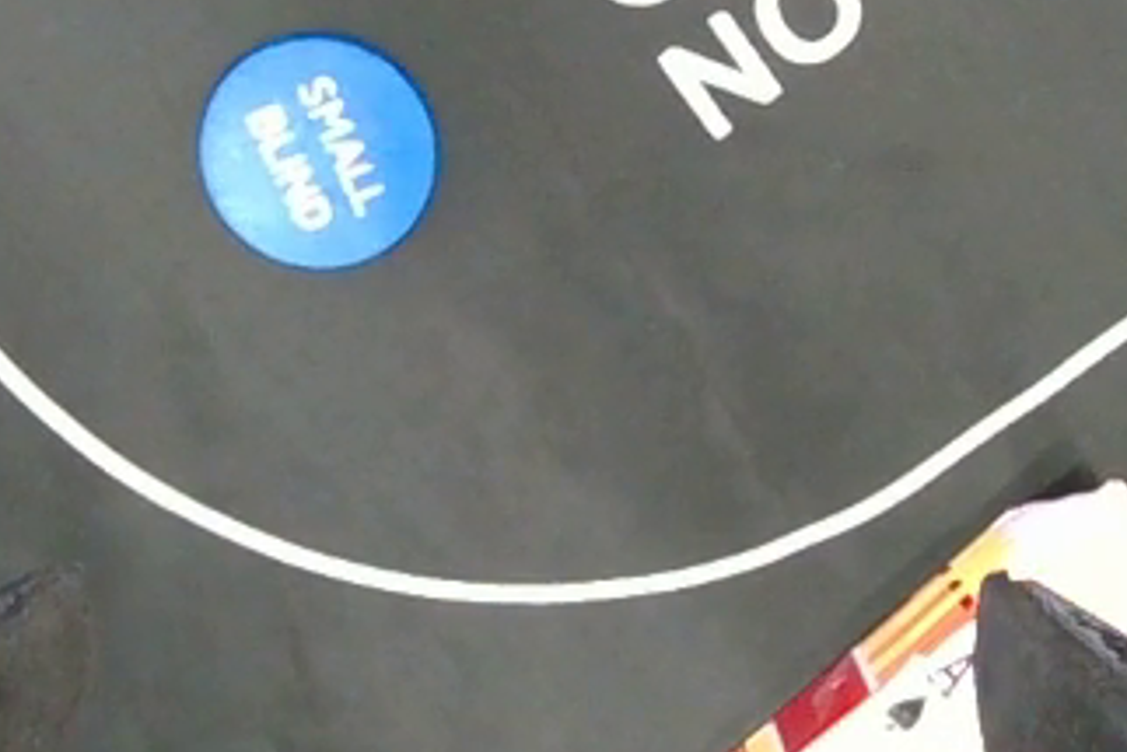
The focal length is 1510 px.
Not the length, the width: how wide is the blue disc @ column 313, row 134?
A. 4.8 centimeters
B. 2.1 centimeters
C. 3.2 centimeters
A. 4.8 centimeters
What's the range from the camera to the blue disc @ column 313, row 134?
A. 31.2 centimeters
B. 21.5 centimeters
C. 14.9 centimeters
A. 31.2 centimeters
